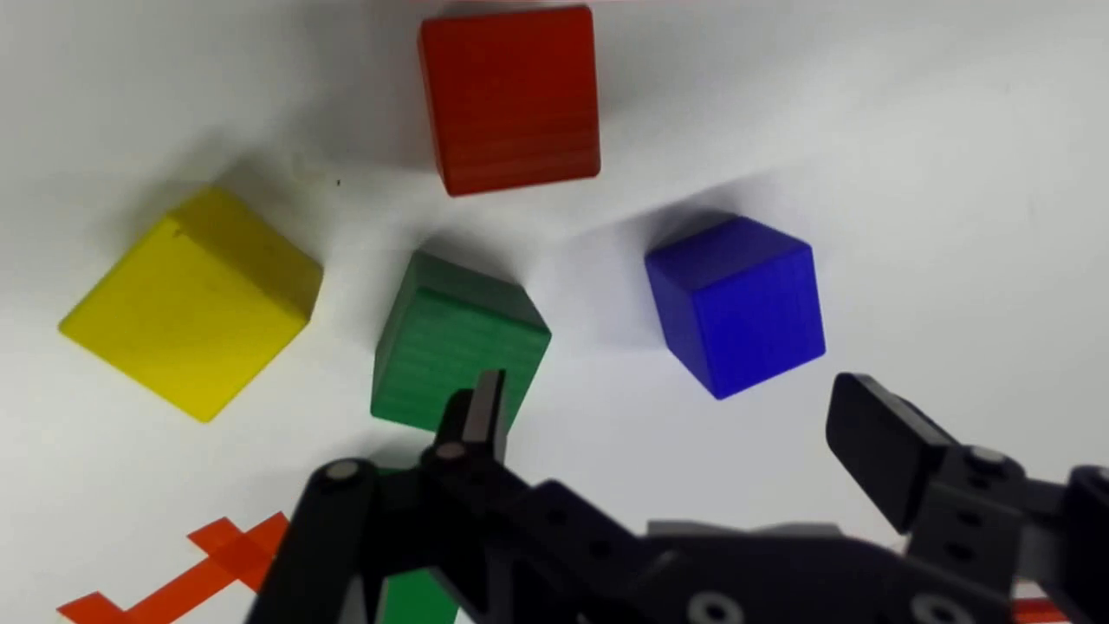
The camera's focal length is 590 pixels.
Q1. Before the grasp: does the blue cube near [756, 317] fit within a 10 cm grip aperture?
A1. Yes

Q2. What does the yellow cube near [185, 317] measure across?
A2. 7 cm

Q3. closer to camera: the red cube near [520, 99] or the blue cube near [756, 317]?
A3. The red cube

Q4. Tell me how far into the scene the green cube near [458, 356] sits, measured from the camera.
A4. 20 cm

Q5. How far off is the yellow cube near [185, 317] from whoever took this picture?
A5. 18 cm

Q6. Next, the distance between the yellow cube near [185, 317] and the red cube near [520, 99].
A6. 12 cm

